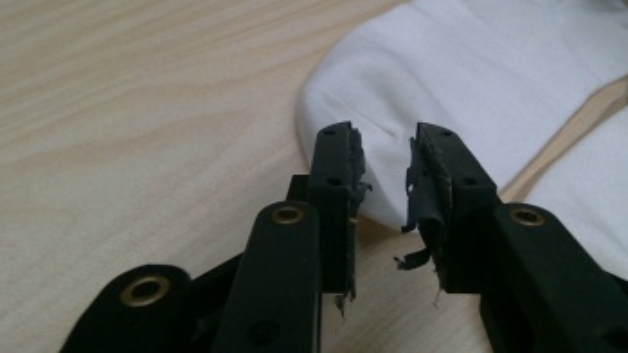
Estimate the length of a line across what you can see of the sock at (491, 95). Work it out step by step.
Real size: about 8.1 cm
Edges: (413, 1), (536, 149)
Size in the image = sqrt((536 - 413)^2 + (149 - 1)^2) = 192 px
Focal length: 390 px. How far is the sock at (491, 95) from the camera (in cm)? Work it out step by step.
Depth = focal length * real size / size in the image = 390 * 8.1 / 192 = 16.5 cm
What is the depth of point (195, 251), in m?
0.108
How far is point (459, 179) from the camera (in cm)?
7.6
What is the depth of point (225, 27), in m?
0.150
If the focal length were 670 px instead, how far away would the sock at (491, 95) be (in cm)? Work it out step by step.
Depth = focal length * real size / size in the image = 670 * 8.1 / 192 = 28.3 cm
